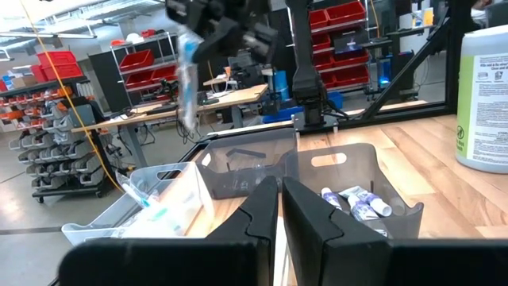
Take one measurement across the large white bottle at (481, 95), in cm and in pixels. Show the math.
Real size ≈ 21.2 cm
Endpoints: (481, 30), (481, 170)
Size in pixels = 170 − 30 = 140 px
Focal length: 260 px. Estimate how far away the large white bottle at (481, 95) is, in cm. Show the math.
Distance from the camera = focal length × real size / size in pixels = 260 × 21.2 / 140 = 39.4 cm
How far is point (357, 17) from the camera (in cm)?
360.4
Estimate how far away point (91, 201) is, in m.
2.662
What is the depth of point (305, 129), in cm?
73.9
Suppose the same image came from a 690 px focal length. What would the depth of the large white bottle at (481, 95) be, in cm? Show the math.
Distance from the camera = focal length × real size / size in pixels = 690 × 21.2 / 140 = 104.5 cm
